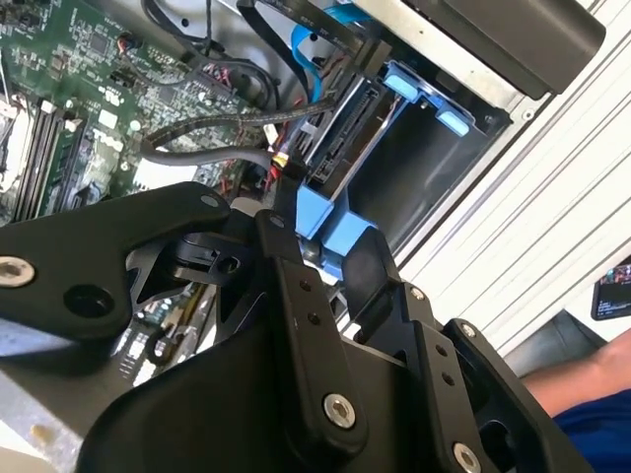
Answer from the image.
**how far away is the spot at pixel (607, 276) from the spot at pixel (343, 85)
(Unit: millimeters) Number only.**
527

**how far away is the spot at pixel (604, 348) from the spot at pixel (236, 278)
(Unit: millimeters) Number only.**
698

**how far away is the spot at pixel (228, 287) from the spot at pixel (59, 226)
(Unit: millimeters) Number only.**
46

**The spot at pixel (228, 287) closer than 250 millimeters to the lens? Return a boolean.**
True

**Next: the spot at pixel (35, 243) or the spot at pixel (604, 348), which is closer to the camera?**
spot at pixel (35, 243)

**what depth is the spot at pixel (343, 85) at
(Unit: millimeters) Number only.**
205

**If I'm looking through this camera, how far away is the spot at pixel (59, 226)? (Unit: millimeters) Number only.**
76

**Which of the two, the spot at pixel (236, 278) or the spot at pixel (607, 276), is further from the camera?**
spot at pixel (607, 276)

